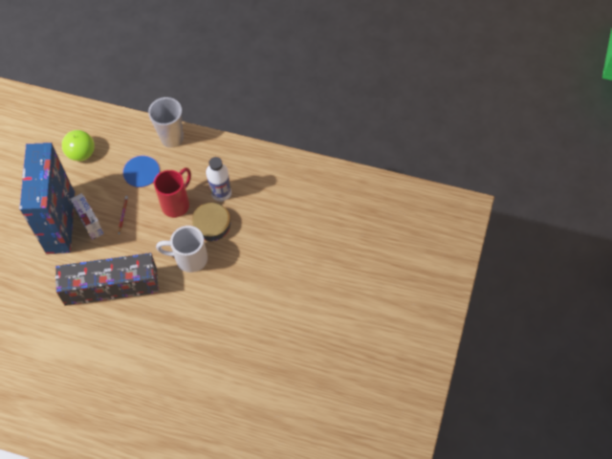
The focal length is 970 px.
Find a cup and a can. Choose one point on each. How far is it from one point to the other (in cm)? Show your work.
Cup: pixel (167, 120), depth ≈ 228.6 cm
Can: pixel (211, 221), depth ≈ 216.0 cm
Gap in the image plane ≈ 26.5 cm
Depth gap = 228.6 - 216.0 = 12.6 cm
Distance = sqrt(gap in the image plane^2 + depth gap^2) = sqrt(26.5^2 + 12.6^2) = 29.3 cm
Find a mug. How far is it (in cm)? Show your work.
Location: (186, 249)
Edge pixels: (173, 233), (199, 270)
Apparent size = sqrt((199 - 173)^2 + (270 - 233)^2) = 45 px
Actual size ≈ 10.0 cm
Distance from the camera = focal length * actual size / apparent size = 970 * 10.0 / 45 = 215.6 cm
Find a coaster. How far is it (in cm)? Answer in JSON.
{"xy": [141, 171], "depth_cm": 226.1}
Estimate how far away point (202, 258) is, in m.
2.114
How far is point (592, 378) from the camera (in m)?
2.645
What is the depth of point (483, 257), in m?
2.821
